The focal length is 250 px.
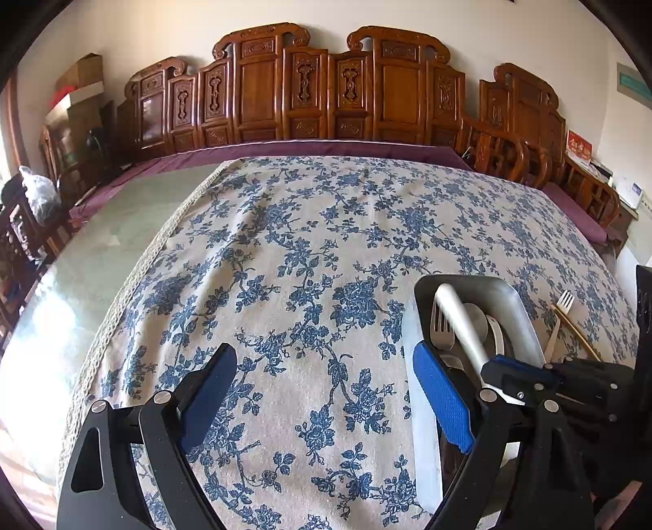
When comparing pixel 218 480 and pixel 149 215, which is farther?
pixel 149 215

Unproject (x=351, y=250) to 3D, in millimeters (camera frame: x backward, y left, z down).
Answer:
(-327, -33, -18)

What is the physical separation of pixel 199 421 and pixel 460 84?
4.916 feet

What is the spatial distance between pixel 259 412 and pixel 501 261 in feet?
1.238

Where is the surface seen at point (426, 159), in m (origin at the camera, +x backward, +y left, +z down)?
(-0.934, -0.420, -0.447)

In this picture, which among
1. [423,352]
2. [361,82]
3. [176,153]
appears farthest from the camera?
[176,153]

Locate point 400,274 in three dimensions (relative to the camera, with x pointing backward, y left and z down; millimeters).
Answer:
(-297, -90, 11)

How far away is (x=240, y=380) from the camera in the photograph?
0.653 feet

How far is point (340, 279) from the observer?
0.291 m

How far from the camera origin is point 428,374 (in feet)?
0.314

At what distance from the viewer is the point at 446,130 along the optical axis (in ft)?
3.443

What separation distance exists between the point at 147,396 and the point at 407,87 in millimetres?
1407

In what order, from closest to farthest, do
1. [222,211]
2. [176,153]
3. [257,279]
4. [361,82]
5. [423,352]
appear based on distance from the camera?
[423,352], [257,279], [222,211], [361,82], [176,153]

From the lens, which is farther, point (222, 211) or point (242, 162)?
point (242, 162)

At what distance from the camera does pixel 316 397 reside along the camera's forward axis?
19.0 centimetres

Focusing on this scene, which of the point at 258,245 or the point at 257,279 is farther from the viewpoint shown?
the point at 258,245

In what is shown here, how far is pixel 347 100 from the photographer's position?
3.390 feet

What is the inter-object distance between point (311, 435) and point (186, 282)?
0.768 feet

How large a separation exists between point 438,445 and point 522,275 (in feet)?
1.016

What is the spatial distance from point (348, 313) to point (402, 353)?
7.0 centimetres

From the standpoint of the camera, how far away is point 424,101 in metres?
0.990

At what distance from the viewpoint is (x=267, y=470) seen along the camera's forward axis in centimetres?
14.0

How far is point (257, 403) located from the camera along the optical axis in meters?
0.185
